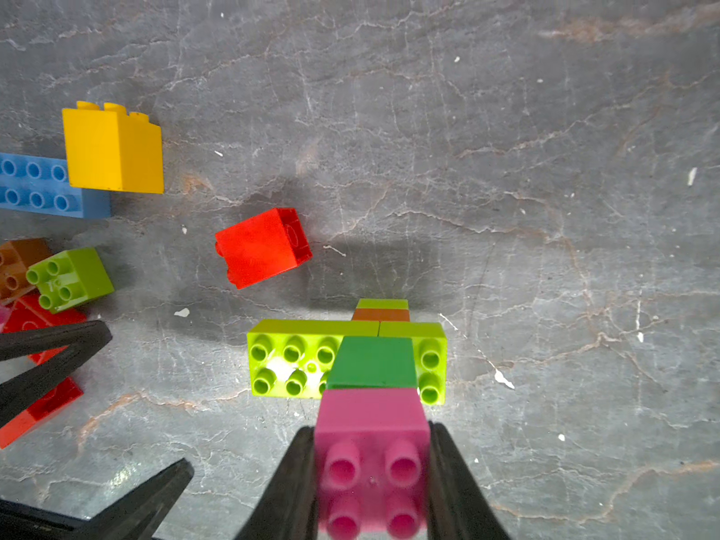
The point at column 610, row 332 and the point at column 213, row 420: which of them is farther from the lens?
A) the point at column 213, row 420
B) the point at column 610, row 332
A
Is the point at column 22, row 139 nearer the camera than the point at column 267, row 248, or is it the reverse?
A) the point at column 267, row 248
B) the point at column 22, row 139
A
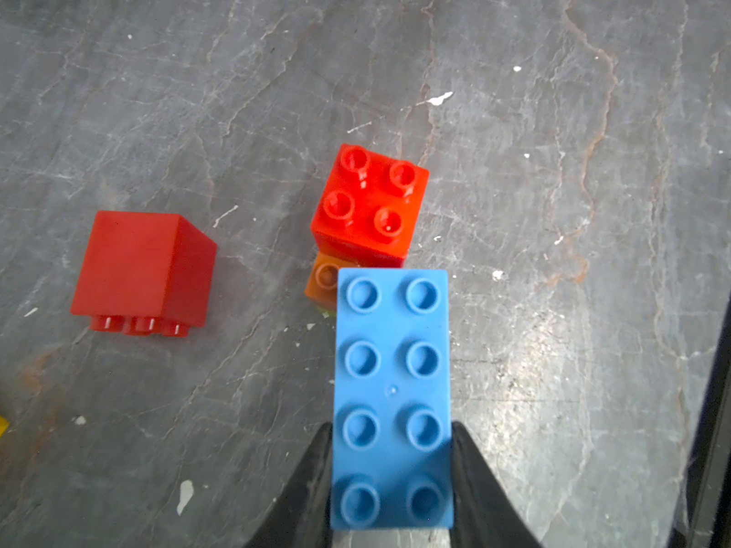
The point at column 519, row 72 and the point at column 674, row 408: which of them is farther from the lens?
A) the point at column 674, row 408
B) the point at column 519, row 72
B
Is the point at column 278, row 177 nearer the camera than the point at column 542, row 405, or is it the reverse?
A) the point at column 278, row 177
B) the point at column 542, row 405
B
